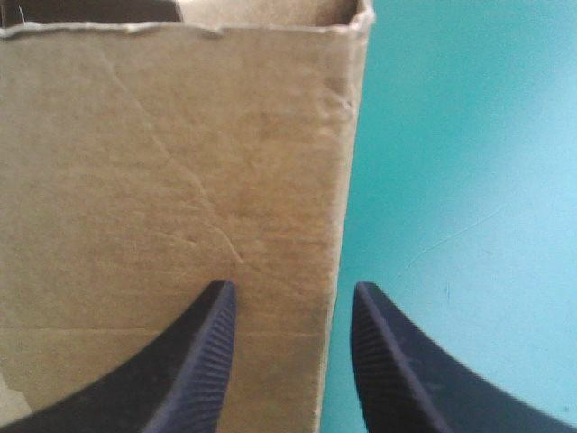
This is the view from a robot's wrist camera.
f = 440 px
Input: Of the surface at (287, 140) and the surface at (275, 288), which lies nearer to the camera? Answer in a sentence.
Output: That's the surface at (287, 140).
Input: does the surface at (368, 163) sit further than 6.3 inches away from the lens
Output: yes
Input: I'd like the distance from the camera to the surface at (458, 401). Answer in a sentence.
Output: It's roughly 2.7 inches from the lens.
Input: What's the depth to the surface at (229, 239)? Tell me briefly.
Output: Roughly 4.6 inches.
Input: Say the depth of the surface at (311, 327). Tell me briefly.
Output: Roughly 5.1 inches from the viewpoint.
Input: Measure how far the surface at (311, 327) and the surface at (110, 181) are from each other. Tell me briefly.
Output: About 2.7 inches apart.
